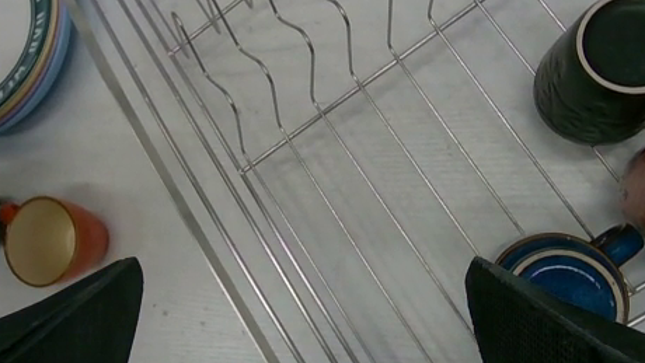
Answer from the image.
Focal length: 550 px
If a marble started at the blue mug at pixel (571, 268) and rolled straight toward the right edge of the photo, would it cross the photo's centre line? no
In photo terms, if a rope tied to the blue mug at pixel (571, 268) is pulled leftwards, does the blue mug at pixel (571, 268) move toward the centre or away from the centre? toward the centre
